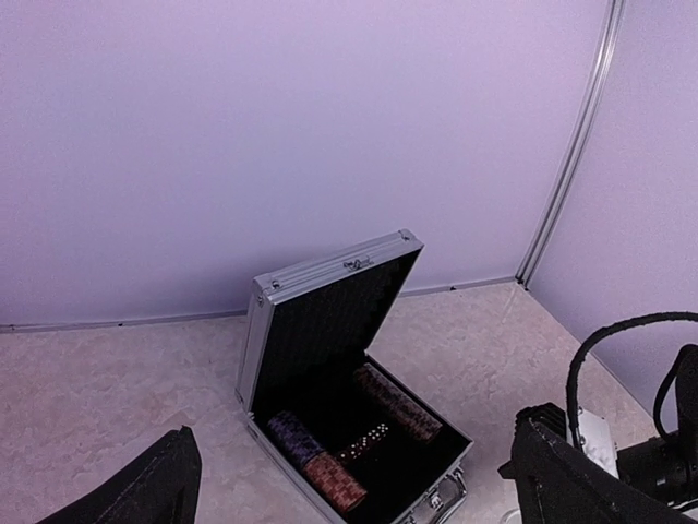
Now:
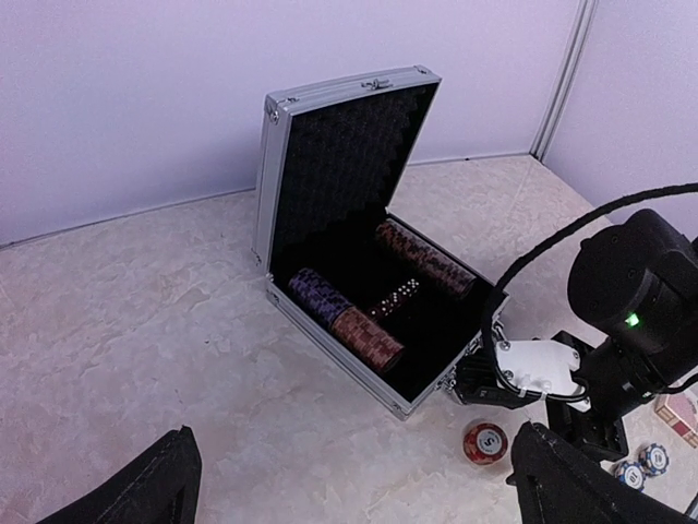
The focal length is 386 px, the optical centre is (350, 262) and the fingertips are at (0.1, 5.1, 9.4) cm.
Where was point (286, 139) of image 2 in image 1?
[269, 321]
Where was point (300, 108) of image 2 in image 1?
[283, 296]
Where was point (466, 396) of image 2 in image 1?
out of view
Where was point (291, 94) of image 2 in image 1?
[276, 279]
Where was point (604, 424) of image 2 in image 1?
out of view
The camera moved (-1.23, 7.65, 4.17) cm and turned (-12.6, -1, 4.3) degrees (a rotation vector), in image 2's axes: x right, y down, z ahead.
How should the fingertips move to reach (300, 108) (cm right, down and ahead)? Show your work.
Match in image 1: (283, 296)
Lens distortion: too large to triangulate
Estimated depth ≈ 26.8 cm
Right of the camera ≈ -3.7 cm
Down from the camera ≈ -11.4 cm
From the fingertips = (right, down, depth) − fingertips = (-3.7, -11.4, 26.8) − (0.1, 5.1, 9.4) = (-3.8, -16.5, 17.4) cm
If I closed now, would that point be between the fingertips? no
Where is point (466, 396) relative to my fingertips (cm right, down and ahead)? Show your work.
Match in image 1: out of view, so can't triangulate
Estimated depth ≈ 24.2 cm
Right of the camera ≈ 7.8 cm
Down from the camera ≈ 9.1 cm
From the fingertips = (right, down, depth) − fingertips = (7.8, 9.1, 24.2) − (0.1, 5.1, 9.4) = (7.7, 4.0, 14.8) cm
If I closed now, would that point be between the fingertips? no
